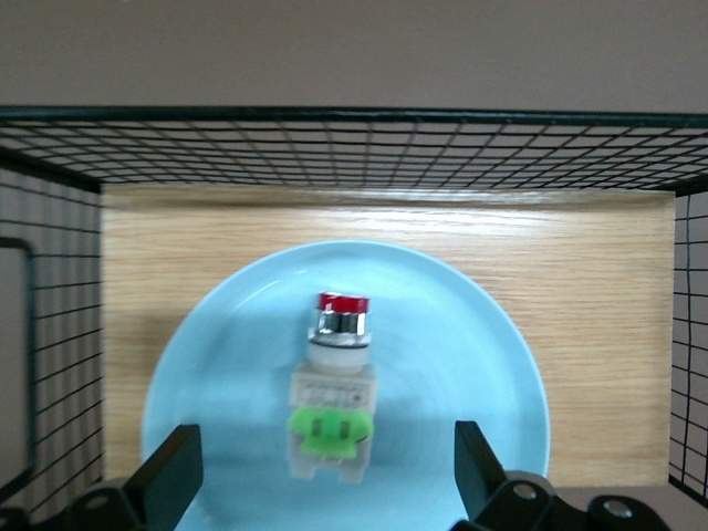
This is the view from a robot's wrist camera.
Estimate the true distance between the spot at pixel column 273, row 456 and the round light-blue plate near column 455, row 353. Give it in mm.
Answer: 100 mm
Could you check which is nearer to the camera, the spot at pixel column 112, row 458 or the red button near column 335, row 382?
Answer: the red button near column 335, row 382
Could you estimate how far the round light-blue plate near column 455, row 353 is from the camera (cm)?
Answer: 20.6 cm
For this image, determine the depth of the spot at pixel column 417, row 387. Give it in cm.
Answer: 20.7 cm
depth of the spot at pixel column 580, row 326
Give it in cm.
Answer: 21.4 cm
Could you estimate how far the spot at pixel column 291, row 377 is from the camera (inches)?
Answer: 7.9 in
